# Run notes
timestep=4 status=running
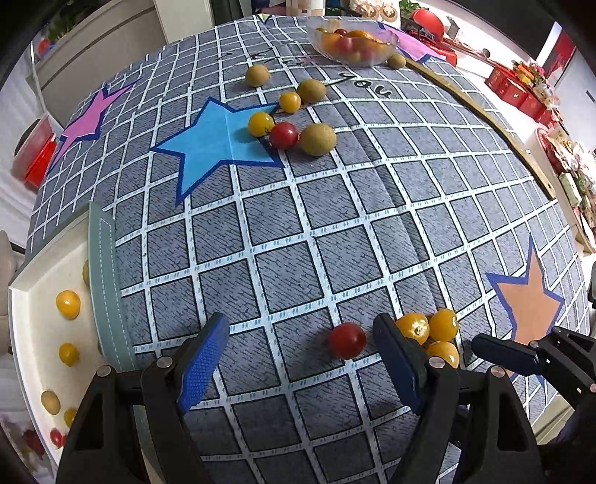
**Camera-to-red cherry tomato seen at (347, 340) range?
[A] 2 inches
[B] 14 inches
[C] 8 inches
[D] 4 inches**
[D]

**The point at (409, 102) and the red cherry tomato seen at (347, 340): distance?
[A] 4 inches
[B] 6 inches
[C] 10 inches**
[C]

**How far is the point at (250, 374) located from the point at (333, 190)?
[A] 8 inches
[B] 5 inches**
[B]

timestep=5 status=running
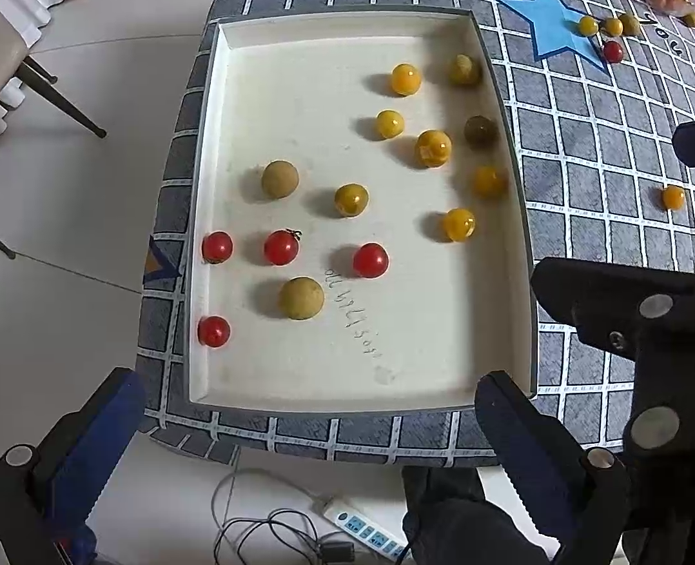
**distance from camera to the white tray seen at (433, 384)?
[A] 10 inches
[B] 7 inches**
[A]

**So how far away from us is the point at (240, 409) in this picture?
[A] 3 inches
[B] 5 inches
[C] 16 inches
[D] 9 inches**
[D]

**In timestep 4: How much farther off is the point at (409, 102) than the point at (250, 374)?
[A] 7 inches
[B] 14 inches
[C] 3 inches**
[C]

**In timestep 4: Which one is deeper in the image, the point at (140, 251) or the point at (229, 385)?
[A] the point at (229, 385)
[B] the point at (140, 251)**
[B]

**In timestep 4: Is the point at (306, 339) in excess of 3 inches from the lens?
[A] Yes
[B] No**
[A]

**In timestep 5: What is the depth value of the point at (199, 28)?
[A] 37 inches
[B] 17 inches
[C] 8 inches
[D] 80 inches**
[A]

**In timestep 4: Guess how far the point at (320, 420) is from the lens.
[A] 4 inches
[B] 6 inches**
[A]

